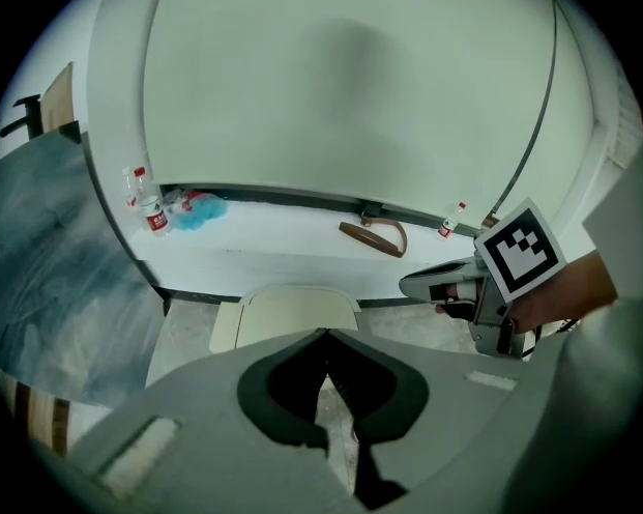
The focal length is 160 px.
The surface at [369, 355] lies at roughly 7.0 centimetres from the camera.
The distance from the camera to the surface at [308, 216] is 62.3 centimetres.
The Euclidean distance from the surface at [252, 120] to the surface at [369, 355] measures 57.1 centimetres.
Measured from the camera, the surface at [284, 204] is 65.7 centimetres away.
